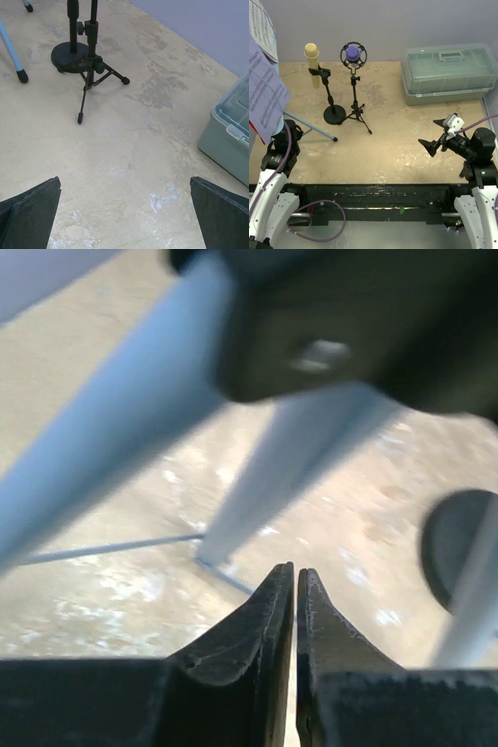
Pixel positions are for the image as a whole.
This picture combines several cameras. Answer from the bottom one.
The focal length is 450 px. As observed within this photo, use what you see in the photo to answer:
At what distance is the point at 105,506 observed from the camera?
0.30 m

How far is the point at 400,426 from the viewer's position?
36.1cm

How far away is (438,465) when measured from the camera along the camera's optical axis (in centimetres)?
35.9

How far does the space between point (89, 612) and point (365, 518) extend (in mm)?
196

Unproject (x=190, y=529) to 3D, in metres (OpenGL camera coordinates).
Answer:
(-0.037, -0.021, -0.304)

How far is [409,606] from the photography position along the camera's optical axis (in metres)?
0.32

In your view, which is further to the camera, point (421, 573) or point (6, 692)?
point (421, 573)

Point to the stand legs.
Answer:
[288, 472]

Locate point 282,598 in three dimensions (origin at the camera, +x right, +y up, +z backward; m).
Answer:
(0.008, -0.024, -0.108)

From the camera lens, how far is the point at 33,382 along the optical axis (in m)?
0.31

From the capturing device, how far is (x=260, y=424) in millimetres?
334

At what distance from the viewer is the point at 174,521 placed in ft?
0.99

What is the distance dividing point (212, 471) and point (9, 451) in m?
0.12

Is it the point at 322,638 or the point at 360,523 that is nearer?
the point at 322,638

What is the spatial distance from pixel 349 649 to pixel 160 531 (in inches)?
9.22

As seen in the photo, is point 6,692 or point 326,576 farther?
point 326,576

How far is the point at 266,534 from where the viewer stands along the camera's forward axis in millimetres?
313

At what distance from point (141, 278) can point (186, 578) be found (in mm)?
223
